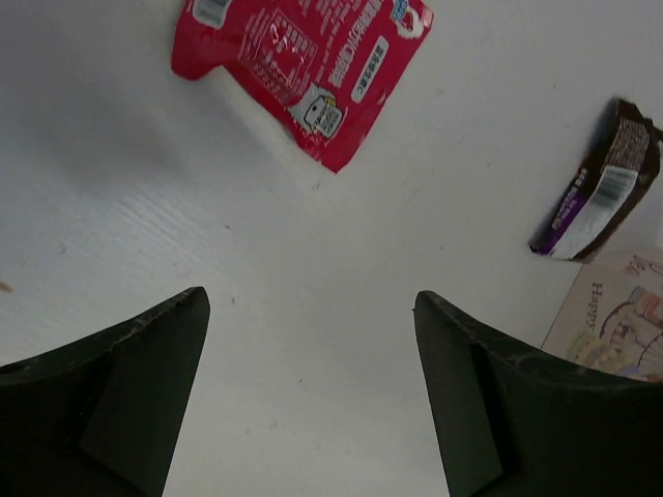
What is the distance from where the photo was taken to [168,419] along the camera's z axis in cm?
11.4

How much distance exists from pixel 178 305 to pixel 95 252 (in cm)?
9.2

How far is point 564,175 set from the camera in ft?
0.981

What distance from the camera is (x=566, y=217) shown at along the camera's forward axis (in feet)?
0.998

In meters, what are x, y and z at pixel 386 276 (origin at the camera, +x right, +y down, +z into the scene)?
(0.043, 0.017, 0.276)

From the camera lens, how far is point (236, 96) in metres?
0.180

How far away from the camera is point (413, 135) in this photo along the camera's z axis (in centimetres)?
22.7

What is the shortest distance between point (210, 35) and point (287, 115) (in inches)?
1.75

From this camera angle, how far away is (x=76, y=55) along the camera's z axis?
0.491 ft

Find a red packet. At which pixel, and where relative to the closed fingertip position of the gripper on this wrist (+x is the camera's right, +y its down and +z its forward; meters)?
(300, 62), offset (-0.004, -0.096, 0.021)

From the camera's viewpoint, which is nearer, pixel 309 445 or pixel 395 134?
pixel 395 134

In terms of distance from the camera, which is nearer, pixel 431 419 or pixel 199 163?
pixel 199 163

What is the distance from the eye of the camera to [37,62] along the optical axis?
0.146 m

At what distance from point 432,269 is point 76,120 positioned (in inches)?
9.02

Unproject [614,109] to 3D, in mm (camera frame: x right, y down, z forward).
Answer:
(203, -100, 281)

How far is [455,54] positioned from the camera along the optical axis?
0.213 metres

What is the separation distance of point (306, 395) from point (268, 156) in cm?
18.6

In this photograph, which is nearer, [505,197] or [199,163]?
[199,163]
